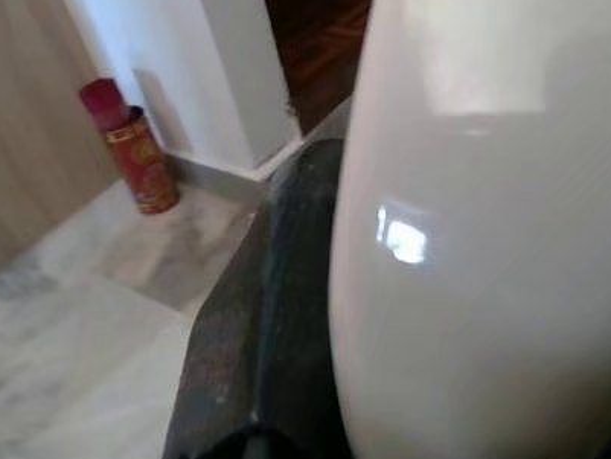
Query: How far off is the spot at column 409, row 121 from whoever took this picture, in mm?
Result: Looks like 67 millimetres.
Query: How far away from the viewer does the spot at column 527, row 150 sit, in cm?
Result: 6.1 centimetres, roughly.
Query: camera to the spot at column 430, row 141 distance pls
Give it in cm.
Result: Roughly 6.6 centimetres.
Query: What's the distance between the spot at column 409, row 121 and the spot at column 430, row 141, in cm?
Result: I get 0.3 centimetres.
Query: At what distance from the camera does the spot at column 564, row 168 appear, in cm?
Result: The camera is 6.0 centimetres from the spot at column 564, row 168.
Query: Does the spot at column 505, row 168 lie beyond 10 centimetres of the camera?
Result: no
